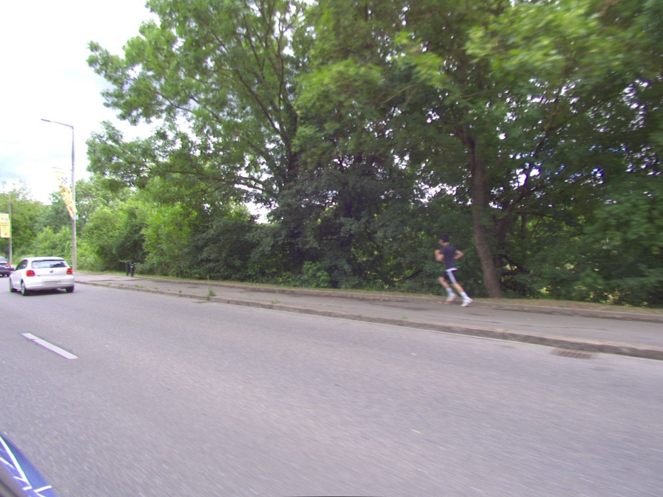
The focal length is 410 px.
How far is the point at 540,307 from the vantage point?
863 cm

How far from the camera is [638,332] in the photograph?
6.13 m

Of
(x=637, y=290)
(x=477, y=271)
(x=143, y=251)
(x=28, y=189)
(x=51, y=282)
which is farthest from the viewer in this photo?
(x=28, y=189)

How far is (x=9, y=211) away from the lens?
65.8 meters

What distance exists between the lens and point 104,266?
30202 mm

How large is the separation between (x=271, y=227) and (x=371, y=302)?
22.3ft

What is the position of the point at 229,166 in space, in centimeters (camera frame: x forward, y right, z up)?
(1689, -414, 326)

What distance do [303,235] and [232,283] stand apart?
3516 mm

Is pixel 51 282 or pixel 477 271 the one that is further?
pixel 51 282

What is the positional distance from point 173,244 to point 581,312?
65.3ft

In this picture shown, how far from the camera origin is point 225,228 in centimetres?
1705

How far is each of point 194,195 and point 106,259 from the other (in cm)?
1325

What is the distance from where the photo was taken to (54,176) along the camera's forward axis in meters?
31.4

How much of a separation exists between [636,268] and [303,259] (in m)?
11.5

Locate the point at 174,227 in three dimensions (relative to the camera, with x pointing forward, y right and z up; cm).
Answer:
(2093, -791, 100)

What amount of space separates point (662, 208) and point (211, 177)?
51.3ft

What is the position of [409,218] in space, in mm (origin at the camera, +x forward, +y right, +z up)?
(13924, 2638, 972)

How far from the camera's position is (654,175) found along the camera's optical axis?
29.2 feet

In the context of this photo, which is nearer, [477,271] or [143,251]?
[477,271]

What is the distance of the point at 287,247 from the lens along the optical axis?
1798cm

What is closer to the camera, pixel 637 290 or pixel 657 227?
pixel 657 227

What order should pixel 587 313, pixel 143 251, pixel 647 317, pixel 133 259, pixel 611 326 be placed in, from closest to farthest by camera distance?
pixel 611 326
pixel 647 317
pixel 587 313
pixel 143 251
pixel 133 259

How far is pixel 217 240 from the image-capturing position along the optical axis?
1984 cm
